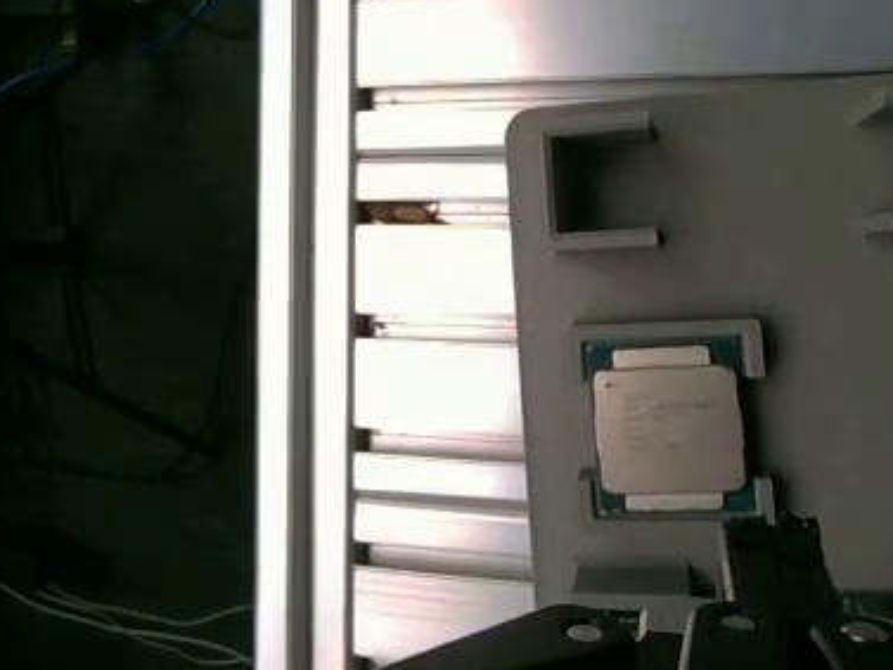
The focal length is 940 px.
1. Hey, how wide's the small square silver-topped cpu seen at 666,422? Report lengths in millimetres.
Around 42 millimetres.
2. Looking at this photo, what's the depth of the small square silver-topped cpu seen at 666,422? Report lengths in millimetres.
Around 279 millimetres.
